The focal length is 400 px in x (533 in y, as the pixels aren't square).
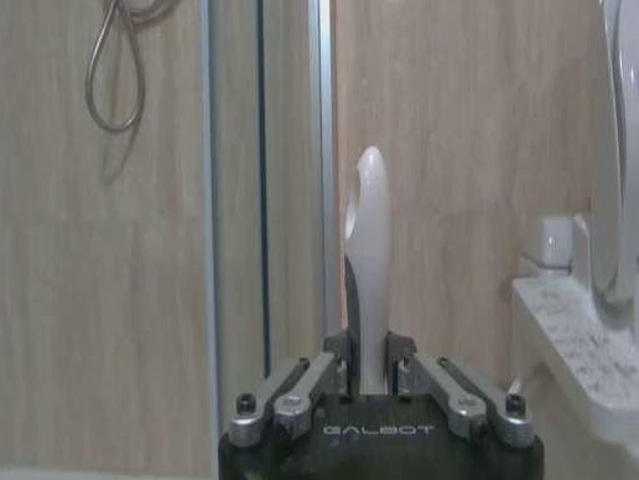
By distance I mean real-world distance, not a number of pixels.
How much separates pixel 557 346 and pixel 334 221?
1.643 feet

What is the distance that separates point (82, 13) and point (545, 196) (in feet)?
3.602

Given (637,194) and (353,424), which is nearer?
(353,424)

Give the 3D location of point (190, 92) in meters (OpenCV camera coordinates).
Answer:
(-0.292, -0.252, 0.935)

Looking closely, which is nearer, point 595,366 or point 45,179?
point 595,366

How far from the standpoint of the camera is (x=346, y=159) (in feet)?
2.848

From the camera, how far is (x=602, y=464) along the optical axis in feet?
1.483

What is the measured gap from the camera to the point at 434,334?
84.2 centimetres

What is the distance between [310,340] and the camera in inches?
32.80

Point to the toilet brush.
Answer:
(368,280)

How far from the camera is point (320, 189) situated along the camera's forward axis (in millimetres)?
860

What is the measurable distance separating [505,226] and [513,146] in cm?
12.4

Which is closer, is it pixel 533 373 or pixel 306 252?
pixel 533 373

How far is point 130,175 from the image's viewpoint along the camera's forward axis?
3.175 feet

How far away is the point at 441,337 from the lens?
840mm

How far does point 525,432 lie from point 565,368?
352 millimetres

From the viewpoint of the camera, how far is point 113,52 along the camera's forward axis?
963mm

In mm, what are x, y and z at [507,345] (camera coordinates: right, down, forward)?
(394, 166, 817)
